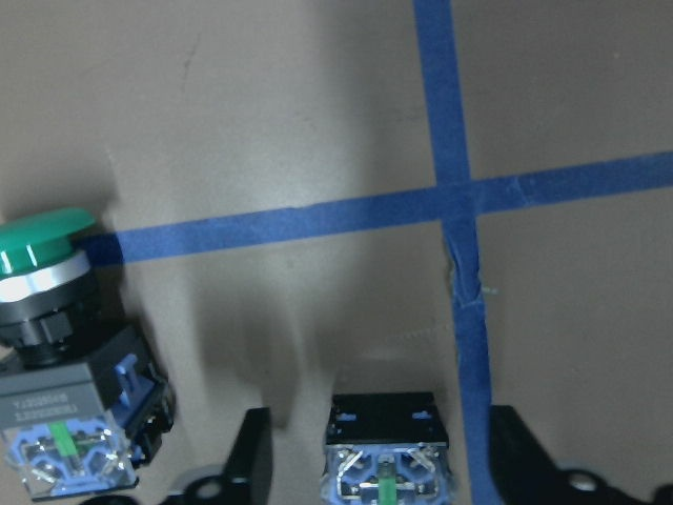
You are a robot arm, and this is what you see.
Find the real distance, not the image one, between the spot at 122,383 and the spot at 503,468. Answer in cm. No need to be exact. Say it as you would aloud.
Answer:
eleven centimetres
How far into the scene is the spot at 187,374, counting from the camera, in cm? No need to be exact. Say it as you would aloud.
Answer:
sixteen centimetres
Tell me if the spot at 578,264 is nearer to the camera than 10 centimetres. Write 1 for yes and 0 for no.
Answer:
0
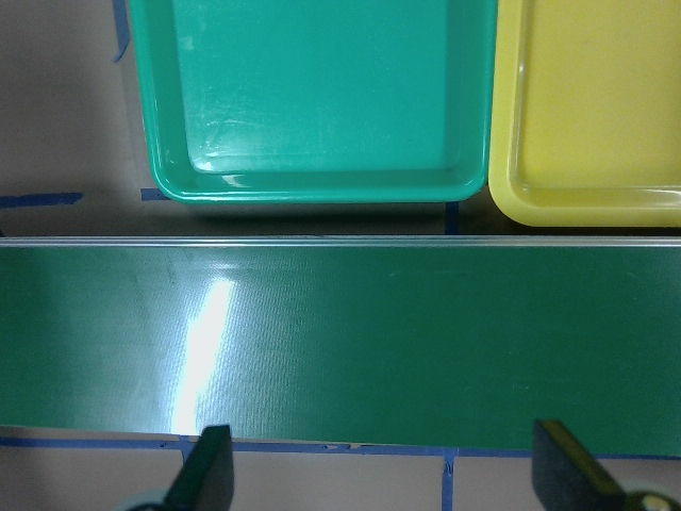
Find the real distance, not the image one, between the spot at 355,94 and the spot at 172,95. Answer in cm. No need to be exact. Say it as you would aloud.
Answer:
fourteen centimetres
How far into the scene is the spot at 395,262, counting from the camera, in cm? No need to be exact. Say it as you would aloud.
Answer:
thirty-three centimetres
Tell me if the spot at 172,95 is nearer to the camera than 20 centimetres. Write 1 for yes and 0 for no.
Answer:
0
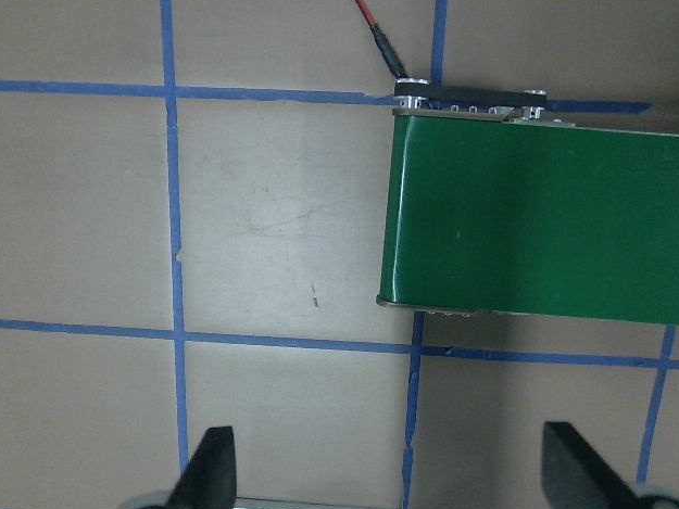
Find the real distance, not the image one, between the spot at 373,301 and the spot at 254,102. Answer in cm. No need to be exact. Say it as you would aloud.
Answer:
twenty-two centimetres
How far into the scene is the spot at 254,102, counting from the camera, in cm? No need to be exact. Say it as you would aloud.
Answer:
forty-six centimetres
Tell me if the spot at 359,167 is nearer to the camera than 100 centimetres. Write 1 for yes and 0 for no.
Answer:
1
